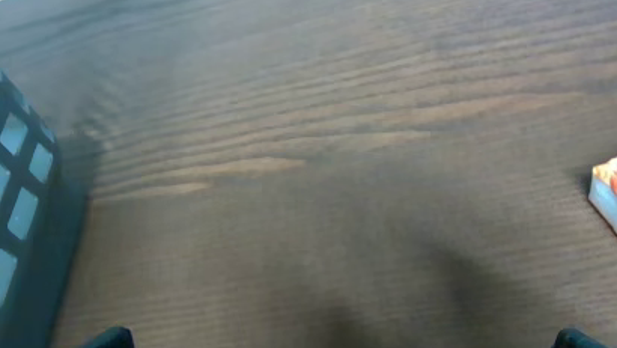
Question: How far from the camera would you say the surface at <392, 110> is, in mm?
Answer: The surface at <392, 110> sits about 294 millimeters away.

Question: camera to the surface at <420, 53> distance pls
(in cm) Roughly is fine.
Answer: That's 32 centimeters.

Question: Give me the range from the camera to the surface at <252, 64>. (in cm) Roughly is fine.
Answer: 36 centimeters or so.

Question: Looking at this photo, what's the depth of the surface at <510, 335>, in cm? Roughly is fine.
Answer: Approximately 20 centimeters.

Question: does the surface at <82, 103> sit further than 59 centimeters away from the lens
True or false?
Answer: False.

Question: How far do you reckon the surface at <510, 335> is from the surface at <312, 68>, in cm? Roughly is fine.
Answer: Just about 21 centimeters.

